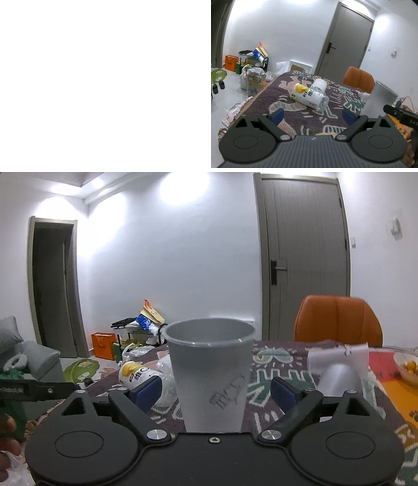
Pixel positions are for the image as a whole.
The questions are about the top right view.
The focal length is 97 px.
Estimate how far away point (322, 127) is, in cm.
26.5
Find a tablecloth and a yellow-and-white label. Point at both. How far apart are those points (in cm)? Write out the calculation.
Tablecloth: at (291, 116), depth ≈ 26.9 cm
Yellow-and-white label: at (309, 97), depth ≈ 31.1 cm
Gap across the image ≈ 7.5 cm
Depth gap = 31.1 - 26.9 = 4.2 cm
Straight-line distance = √(gap across the image² + depth gap²) = √(7.5² + 4.2²) = 8.6 cm
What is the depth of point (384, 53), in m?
1.161
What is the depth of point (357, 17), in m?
1.433
